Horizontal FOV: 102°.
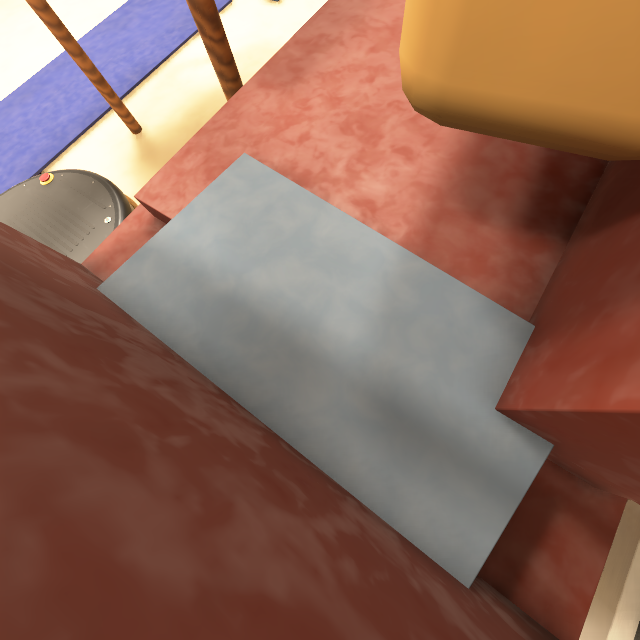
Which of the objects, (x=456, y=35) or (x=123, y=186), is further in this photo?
(x=123, y=186)

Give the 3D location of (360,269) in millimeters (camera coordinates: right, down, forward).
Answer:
(52, -65, 334)

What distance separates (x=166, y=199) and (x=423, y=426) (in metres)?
0.514

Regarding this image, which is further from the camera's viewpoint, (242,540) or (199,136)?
(199,136)

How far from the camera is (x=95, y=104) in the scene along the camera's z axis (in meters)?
1.366

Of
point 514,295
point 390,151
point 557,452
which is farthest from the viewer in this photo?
point 390,151

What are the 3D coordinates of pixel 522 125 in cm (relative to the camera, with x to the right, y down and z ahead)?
(13.6, -13.1, 17.4)

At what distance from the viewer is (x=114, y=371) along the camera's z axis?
0.569 feet

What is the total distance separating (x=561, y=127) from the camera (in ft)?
0.543

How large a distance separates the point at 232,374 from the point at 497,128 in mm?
330

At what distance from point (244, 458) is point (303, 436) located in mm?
111

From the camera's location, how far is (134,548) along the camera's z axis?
0.077 metres

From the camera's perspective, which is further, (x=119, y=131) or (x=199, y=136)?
(x=119, y=131)

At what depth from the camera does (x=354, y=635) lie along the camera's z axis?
0.328ft

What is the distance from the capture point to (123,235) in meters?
0.493

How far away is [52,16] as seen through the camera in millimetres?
901

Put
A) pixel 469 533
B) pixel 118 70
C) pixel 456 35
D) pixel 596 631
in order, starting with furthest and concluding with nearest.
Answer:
pixel 118 70, pixel 596 631, pixel 469 533, pixel 456 35

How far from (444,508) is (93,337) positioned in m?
0.340

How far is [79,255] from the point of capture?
0.727m

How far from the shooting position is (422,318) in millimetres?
305

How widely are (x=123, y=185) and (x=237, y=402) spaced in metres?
1.374

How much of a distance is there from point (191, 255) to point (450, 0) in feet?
1.162

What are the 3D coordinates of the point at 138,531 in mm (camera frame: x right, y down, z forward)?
(-58, 68, 83)
